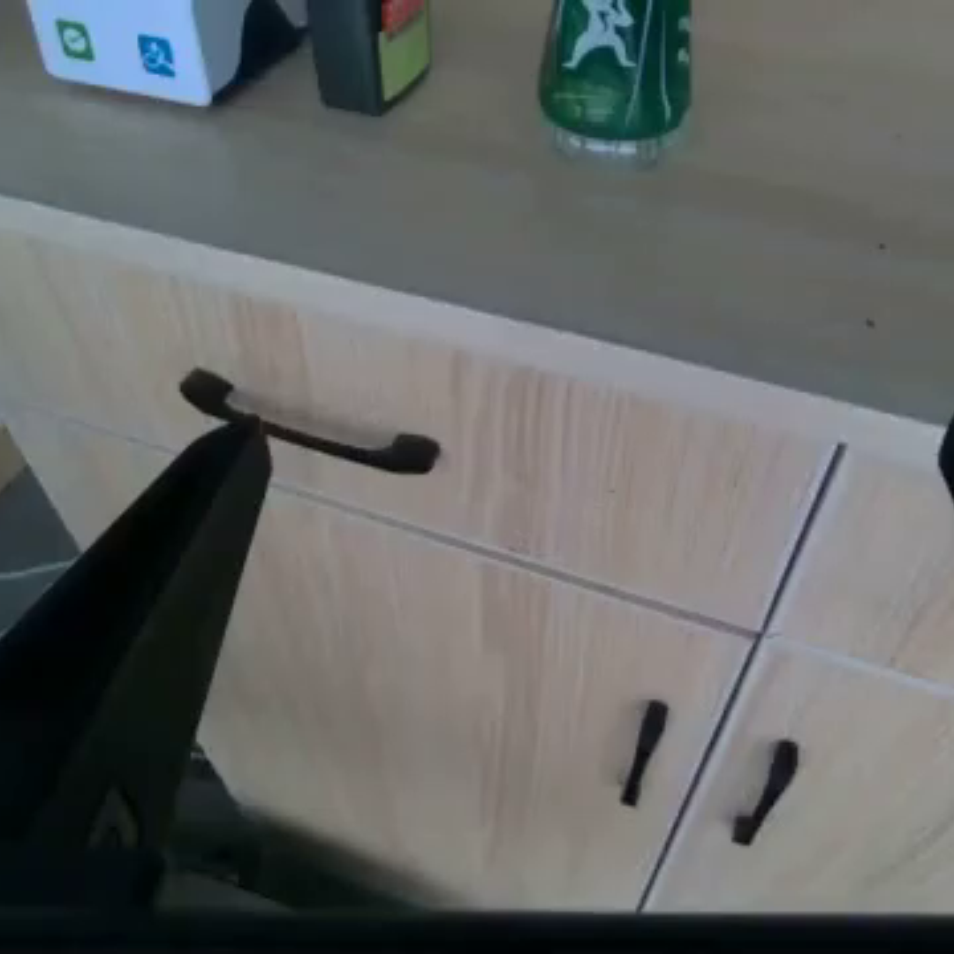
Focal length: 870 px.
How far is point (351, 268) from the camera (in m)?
0.347
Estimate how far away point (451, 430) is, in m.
0.369
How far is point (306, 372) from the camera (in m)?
0.368
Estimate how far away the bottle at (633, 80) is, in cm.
38.6
